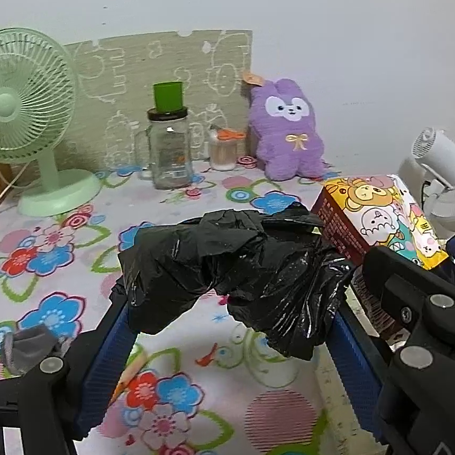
Of the purple plush bunny @ [287, 133] and the flowered tablecloth @ [57, 270], which one is farther from the camera? Answer: the purple plush bunny
What width must the gripper clear to close on the purple plush bunny @ [287, 133] in centimeters? Answer: 11.8 cm
What distance separates the crumpled black plastic bag @ [237, 270] from the camera in centimeters? Answer: 10.1 cm
which one is more distant the green desk fan @ [20, 111] or the small jar @ [226, 148] Answer: the small jar
